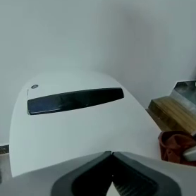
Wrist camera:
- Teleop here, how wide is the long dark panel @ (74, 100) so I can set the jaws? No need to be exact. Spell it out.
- Fifty-one millimetres.
